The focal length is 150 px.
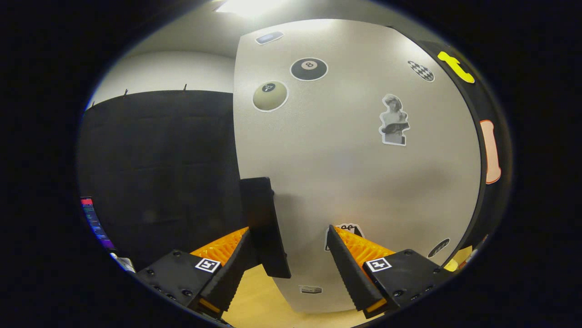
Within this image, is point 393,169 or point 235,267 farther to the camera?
point 393,169

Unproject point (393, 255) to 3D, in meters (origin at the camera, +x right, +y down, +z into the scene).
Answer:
(0.065, 0.064, 0.065)

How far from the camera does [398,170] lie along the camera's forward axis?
0.378ft

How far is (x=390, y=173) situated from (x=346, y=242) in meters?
0.08

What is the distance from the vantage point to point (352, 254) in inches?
3.45

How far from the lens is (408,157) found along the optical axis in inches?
4.35

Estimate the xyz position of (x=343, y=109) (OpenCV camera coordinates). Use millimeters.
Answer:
(49, -69, 131)

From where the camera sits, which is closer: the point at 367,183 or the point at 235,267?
the point at 235,267

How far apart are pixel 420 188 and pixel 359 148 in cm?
7.9

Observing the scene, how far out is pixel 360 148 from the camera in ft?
0.42

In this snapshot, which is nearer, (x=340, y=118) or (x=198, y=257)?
(x=198, y=257)

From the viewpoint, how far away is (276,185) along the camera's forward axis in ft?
0.53

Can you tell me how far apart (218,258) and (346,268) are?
0.09 meters

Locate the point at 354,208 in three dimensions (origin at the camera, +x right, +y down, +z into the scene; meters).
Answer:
(0.058, 0.043, 0.132)

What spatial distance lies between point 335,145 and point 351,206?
7.0cm

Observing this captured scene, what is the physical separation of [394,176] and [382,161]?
21 millimetres

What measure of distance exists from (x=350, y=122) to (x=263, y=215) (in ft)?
0.42

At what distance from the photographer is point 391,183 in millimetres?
118

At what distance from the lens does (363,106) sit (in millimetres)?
124

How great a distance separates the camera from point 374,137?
0.12m

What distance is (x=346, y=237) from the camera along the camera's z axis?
0.12 metres
